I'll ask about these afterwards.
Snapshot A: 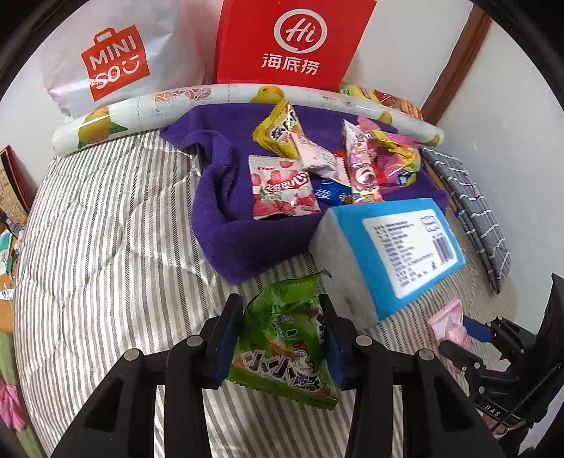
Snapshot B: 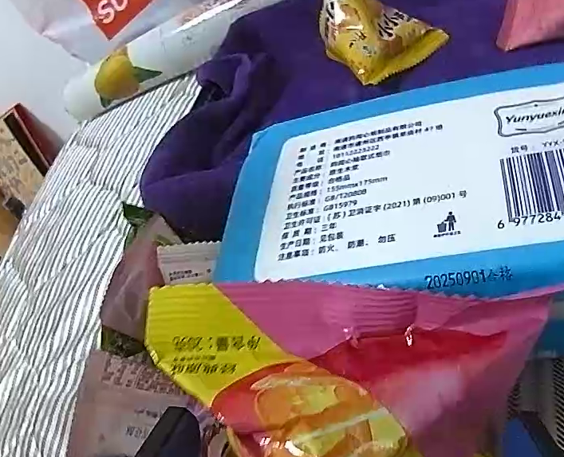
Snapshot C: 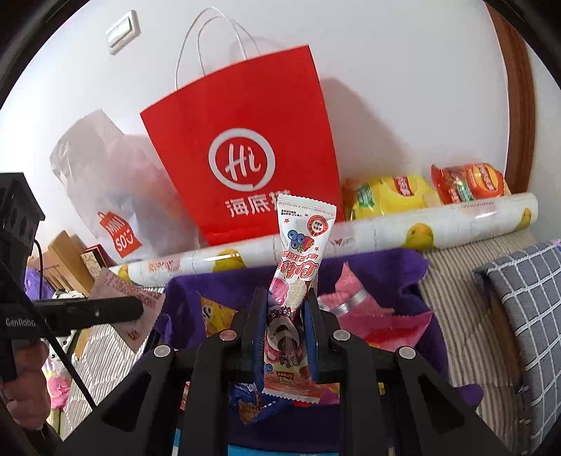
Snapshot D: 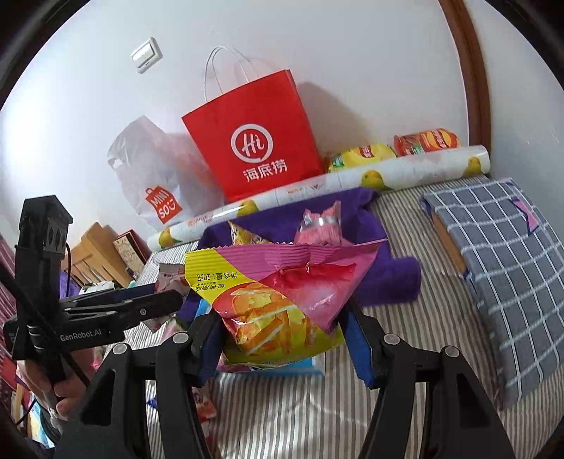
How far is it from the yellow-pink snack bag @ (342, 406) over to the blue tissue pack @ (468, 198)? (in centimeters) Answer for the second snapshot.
Looks like 6.8 cm.
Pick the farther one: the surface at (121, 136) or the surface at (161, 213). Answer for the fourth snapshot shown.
The surface at (161, 213) is the farther one.
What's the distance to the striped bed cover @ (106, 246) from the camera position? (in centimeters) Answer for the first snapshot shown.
Somewhere near 15.4 cm.
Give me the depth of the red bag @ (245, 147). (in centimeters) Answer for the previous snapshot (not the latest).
That's 23.5 cm.
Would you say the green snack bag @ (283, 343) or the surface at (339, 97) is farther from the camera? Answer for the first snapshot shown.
the surface at (339, 97)
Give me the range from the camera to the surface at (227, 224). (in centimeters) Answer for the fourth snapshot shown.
Roughly 44.7 cm from the viewpoint.
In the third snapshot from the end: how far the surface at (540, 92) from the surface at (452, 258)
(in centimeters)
About 6.9 cm, straight-line.
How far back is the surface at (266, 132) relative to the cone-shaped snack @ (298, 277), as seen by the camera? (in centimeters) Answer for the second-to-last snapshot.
About 10.8 cm further away.
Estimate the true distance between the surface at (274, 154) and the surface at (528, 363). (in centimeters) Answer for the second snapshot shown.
Best guess: 11.8 cm.
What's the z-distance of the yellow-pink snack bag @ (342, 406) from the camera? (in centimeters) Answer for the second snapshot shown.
That's 9.5 cm.
